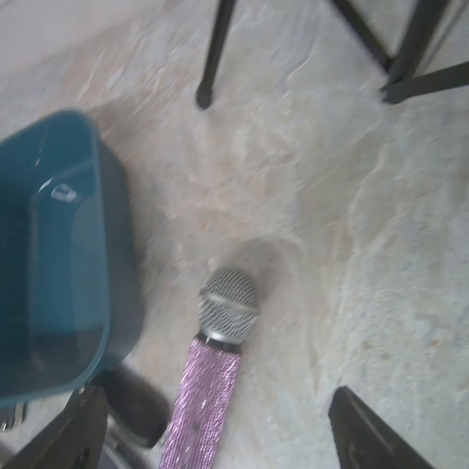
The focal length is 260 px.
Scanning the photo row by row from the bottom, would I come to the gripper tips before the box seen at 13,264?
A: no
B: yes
B

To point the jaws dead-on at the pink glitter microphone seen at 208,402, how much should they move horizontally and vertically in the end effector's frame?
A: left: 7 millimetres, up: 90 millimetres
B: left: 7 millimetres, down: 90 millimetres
B

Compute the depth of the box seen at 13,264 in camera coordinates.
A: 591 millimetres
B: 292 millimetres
B

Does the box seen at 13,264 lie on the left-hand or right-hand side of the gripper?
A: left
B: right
A

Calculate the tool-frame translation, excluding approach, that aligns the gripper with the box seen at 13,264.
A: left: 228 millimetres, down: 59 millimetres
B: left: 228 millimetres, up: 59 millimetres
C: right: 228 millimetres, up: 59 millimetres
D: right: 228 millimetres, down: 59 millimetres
A

